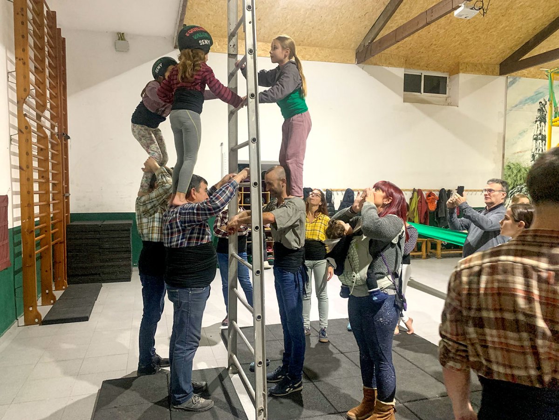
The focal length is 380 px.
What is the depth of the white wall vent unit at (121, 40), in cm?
638.7
